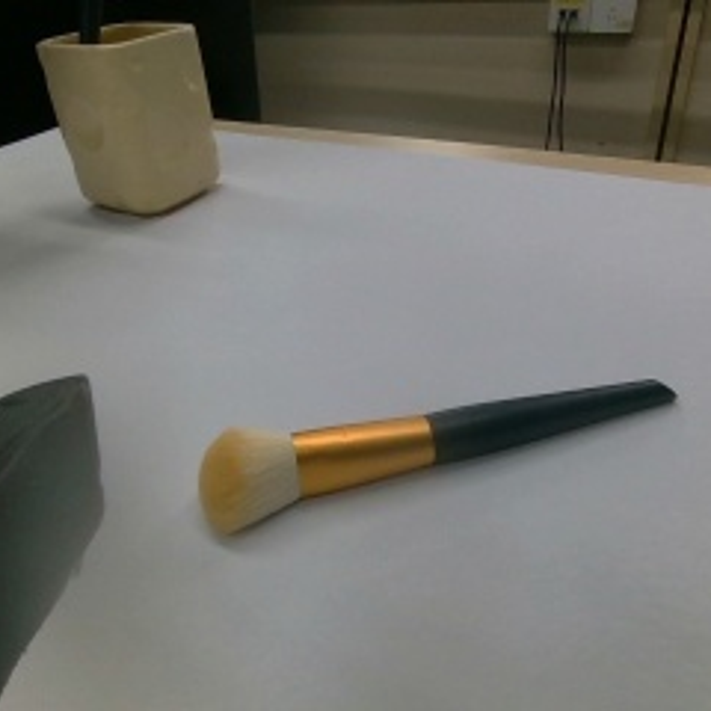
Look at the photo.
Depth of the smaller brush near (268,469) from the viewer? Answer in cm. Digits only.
19.9

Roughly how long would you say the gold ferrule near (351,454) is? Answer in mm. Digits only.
44

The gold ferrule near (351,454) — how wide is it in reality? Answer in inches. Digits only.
0.7

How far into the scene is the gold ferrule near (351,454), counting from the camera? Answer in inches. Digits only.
8.3

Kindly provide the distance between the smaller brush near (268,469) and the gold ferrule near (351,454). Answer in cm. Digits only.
2.8

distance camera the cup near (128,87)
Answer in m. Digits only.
0.385

